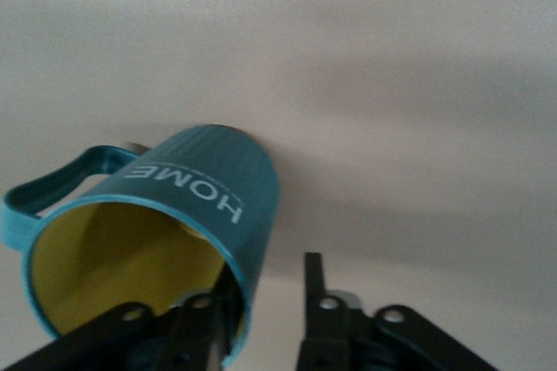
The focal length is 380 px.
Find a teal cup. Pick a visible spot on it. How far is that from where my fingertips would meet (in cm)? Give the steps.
Where the fingertips would meet: pixel (277, 275), depth ≈ 16.4 cm
Teal cup: pixel (183, 209), depth ≈ 12.2 cm
Forward = object depth - fingertip depth = 12.2 - 16.4 = -4.2 cm
Right of the fingertips ≈ -2.8 cm
Down from the fingertips ≈ -3.6 cm
Straight-line distance = √(forward² + right² + down²) = √((-4.2)² + (-2.8)² + (-3.6)²) = 6.2 cm
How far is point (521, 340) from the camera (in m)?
0.230
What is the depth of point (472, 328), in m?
0.231
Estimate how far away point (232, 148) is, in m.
0.181
